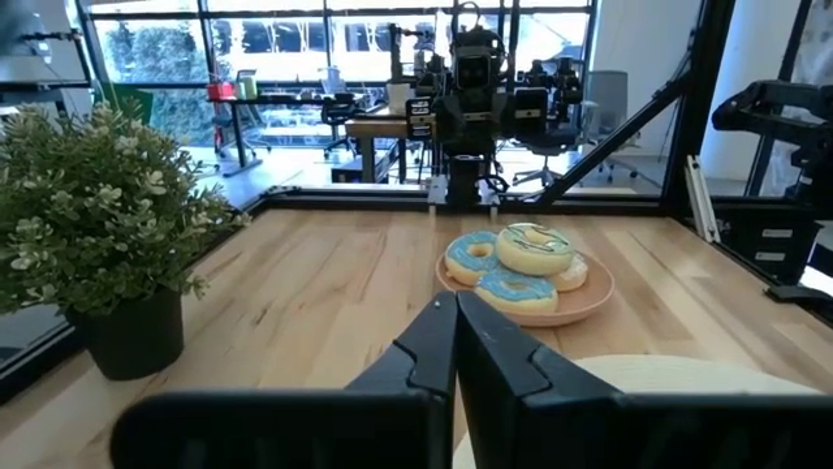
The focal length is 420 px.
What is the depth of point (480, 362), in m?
0.077
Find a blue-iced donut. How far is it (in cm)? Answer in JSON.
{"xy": [518, 293], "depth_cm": 40.7}
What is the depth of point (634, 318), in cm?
42.7
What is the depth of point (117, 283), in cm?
27.6
